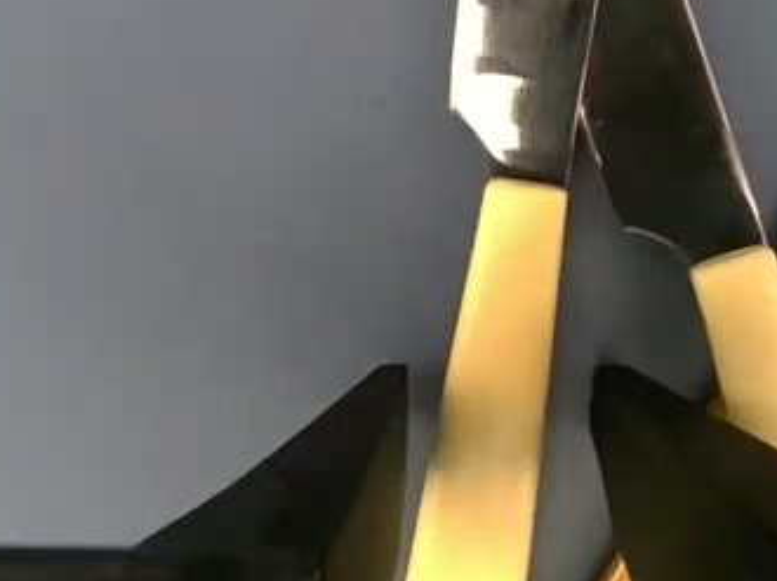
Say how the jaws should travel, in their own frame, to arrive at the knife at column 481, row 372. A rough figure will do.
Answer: 0 cm to the left; 1 cm up; 1 cm back.
